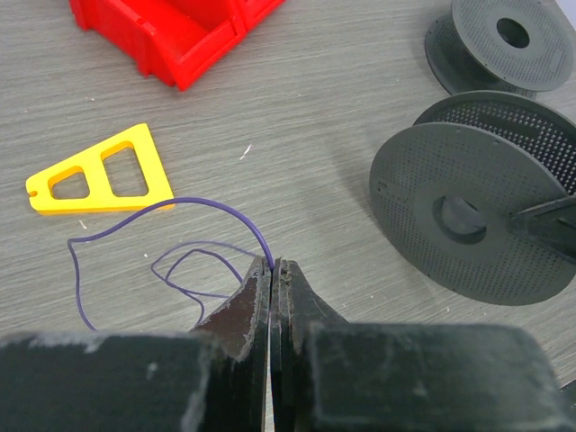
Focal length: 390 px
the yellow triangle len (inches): 4.9
